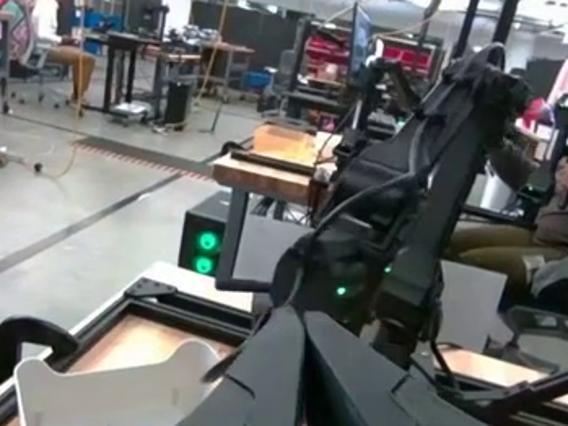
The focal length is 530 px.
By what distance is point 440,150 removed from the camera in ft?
1.659

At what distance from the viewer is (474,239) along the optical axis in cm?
179.8

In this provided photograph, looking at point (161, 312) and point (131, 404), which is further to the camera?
point (161, 312)

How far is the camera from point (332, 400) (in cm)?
7.6

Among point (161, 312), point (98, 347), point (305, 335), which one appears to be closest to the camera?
point (305, 335)

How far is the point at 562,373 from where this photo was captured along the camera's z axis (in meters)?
0.644

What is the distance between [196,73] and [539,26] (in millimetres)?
3274

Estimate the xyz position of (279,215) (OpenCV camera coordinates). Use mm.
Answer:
(-19, 11, 1760)

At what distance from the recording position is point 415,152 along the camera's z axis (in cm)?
49.9

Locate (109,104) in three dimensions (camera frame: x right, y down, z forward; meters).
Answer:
(-1.945, -1.199, 5.860)

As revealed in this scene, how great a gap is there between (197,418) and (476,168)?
61.5 cm

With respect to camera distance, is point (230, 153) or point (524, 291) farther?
point (230, 153)

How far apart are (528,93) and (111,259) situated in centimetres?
258.5

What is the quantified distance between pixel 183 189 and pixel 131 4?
2.265 m

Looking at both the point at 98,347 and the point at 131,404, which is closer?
the point at 131,404

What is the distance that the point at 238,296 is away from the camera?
82.8 centimetres

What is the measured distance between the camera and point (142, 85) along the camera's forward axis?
237.05 inches

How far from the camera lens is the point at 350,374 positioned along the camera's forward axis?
0.244 feet

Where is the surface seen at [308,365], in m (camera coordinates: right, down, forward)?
(0.004, 0.025, 0.087)

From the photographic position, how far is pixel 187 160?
5.067 meters

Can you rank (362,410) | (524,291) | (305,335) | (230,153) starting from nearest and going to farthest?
(362,410) → (305,335) → (524,291) → (230,153)

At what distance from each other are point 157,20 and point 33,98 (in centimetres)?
191.9

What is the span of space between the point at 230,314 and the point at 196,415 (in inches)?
28.02
